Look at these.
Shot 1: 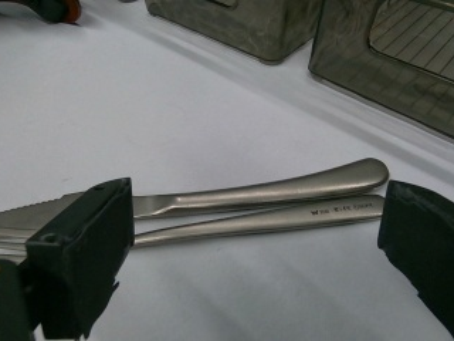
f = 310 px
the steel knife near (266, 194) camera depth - 14.9 centimeters
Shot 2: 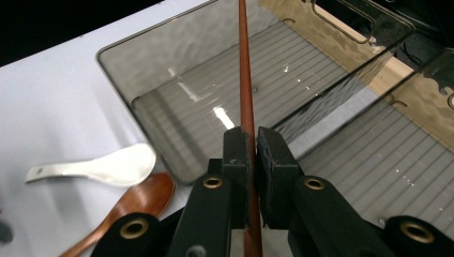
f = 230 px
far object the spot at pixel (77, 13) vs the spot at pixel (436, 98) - the spot at pixel (77, 13)
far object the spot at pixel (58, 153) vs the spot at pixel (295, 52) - the spot at pixel (295, 52)
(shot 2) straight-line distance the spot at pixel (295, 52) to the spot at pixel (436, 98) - 15.6 centimeters
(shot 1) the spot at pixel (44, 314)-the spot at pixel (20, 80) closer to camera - the spot at pixel (44, 314)
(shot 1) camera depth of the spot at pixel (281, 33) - 20.6 centimeters
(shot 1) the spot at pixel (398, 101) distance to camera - 17.7 centimeters
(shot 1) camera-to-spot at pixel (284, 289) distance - 12.4 centimeters
